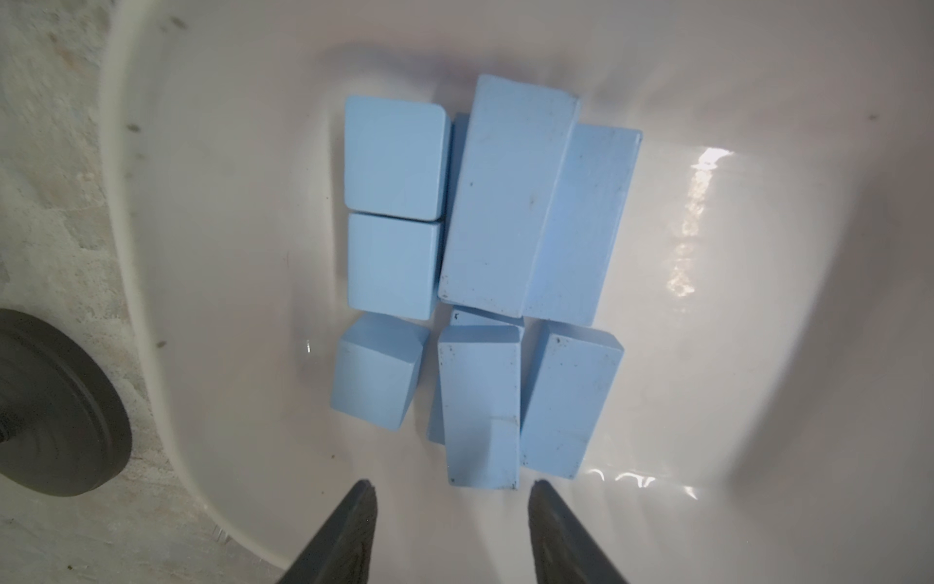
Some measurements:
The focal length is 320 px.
As the image shows it, is the small blue block at <381, 347> left or right of the long blue brick at <523, 118>?
=> left
Does the long blue brick at <523, 118> measure more than 6.4 centimetres in width?
=> no
In the image, to move the small blue block at <381, 347> to the long blue brick at <523, 118>, is the direction down or up?
=> up
